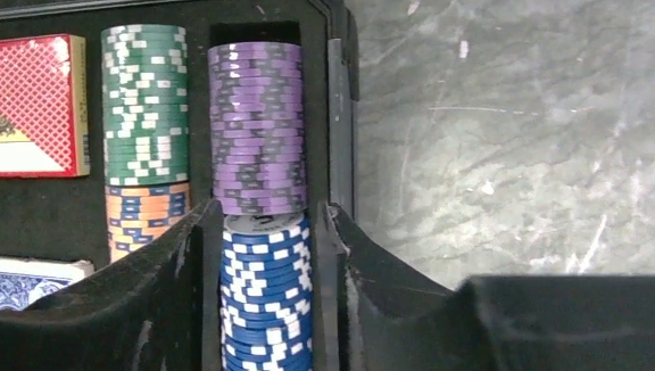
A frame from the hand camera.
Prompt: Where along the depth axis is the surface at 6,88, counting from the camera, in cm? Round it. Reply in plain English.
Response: The surface at 6,88 lies at roughly 22 centimeters from the camera.

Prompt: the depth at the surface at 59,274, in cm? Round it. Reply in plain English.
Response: The range from the camera to the surface at 59,274 is 23 centimeters.

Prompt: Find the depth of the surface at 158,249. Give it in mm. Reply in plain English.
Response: The range from the camera to the surface at 158,249 is 100 millimeters.

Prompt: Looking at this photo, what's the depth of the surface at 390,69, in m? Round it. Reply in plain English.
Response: The surface at 390,69 lies at roughly 0.24 meters from the camera.

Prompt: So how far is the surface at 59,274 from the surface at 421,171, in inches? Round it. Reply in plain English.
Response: distance from the surface at 59,274 to the surface at 421,171 is roughly 7 inches

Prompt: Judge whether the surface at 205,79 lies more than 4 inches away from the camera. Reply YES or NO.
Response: YES

